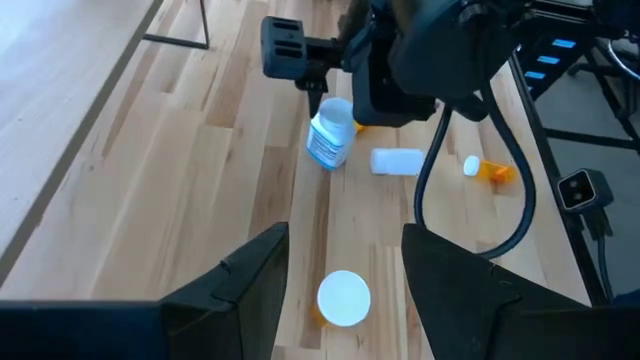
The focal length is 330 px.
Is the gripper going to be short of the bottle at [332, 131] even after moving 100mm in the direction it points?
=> yes
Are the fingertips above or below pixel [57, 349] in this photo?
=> above
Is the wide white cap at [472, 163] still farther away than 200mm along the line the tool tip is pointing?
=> yes
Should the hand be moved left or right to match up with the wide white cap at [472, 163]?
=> right
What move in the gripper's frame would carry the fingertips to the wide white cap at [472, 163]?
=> right 191mm; down 69mm; forward 322mm
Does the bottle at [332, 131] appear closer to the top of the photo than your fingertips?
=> yes
